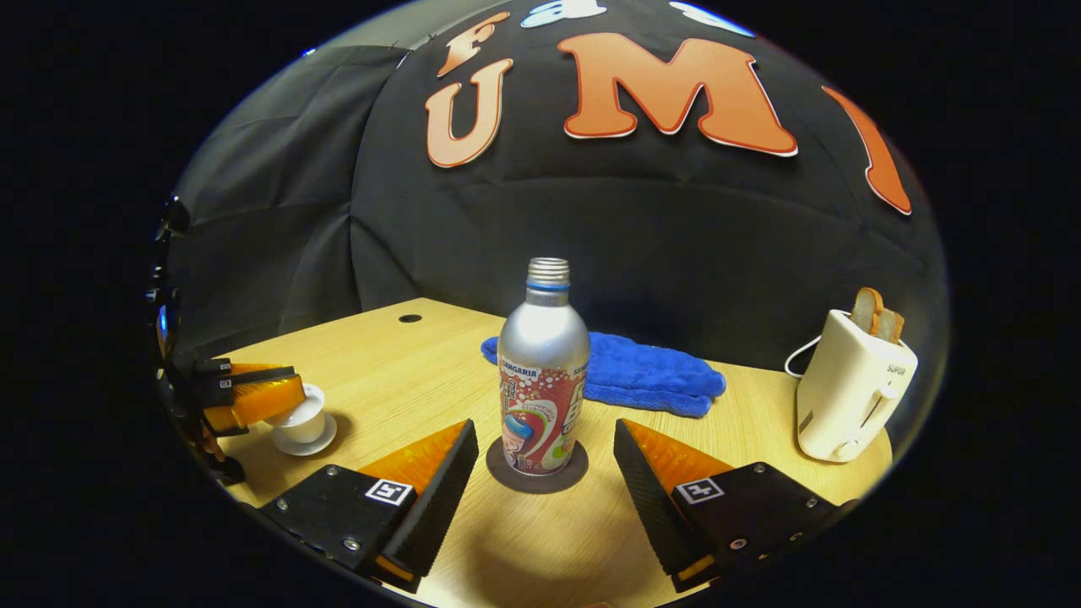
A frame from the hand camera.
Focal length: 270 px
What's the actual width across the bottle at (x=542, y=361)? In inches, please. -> 2.0 inches wide.
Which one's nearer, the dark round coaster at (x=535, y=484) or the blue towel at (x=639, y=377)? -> The dark round coaster sits closer.
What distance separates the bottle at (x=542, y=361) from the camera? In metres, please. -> Roughly 0.141 metres.
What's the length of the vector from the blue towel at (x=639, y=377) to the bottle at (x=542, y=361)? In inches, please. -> ~8.6 inches
